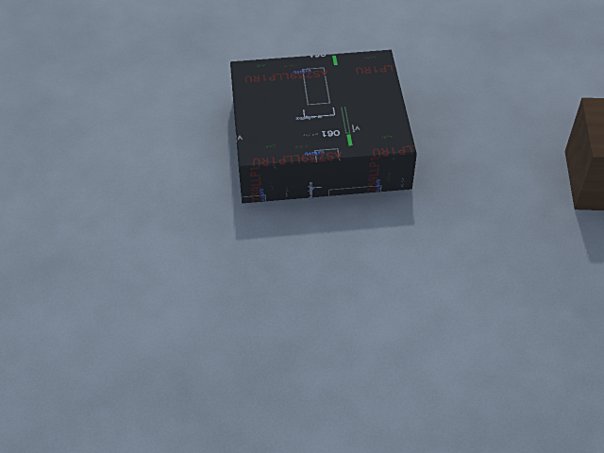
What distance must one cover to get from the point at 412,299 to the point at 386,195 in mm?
62

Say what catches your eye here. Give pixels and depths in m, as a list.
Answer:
- box [321,126]: 0.451 m

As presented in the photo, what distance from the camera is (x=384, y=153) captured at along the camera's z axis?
0.440 meters

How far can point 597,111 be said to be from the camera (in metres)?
0.441

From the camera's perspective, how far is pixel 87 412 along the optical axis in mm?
388

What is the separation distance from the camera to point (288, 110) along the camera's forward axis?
45.8cm

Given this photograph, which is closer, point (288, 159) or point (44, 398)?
point (44, 398)

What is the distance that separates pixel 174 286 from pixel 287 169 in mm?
77

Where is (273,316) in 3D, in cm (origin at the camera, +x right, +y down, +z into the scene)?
(-1.3, 4.1, 41.7)

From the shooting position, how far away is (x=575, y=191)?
45.3cm

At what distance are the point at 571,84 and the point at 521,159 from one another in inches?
2.60

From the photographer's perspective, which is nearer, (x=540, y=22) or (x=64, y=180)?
(x=64, y=180)

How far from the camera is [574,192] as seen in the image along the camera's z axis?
455 millimetres

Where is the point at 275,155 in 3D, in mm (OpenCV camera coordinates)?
(-13, -34, 440)

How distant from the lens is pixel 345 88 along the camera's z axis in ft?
1.536

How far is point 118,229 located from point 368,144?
0.128m

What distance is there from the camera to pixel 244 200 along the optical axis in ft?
1.493

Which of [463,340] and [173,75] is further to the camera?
[173,75]
